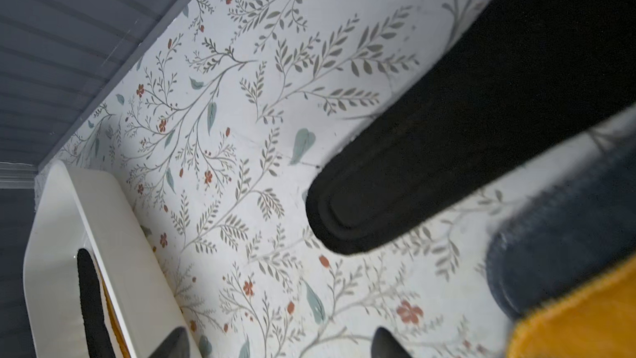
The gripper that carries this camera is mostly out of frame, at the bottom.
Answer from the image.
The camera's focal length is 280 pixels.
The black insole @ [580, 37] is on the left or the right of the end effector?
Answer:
right
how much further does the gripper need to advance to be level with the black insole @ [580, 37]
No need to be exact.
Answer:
8 centimetres
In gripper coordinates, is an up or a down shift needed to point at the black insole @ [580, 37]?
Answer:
up
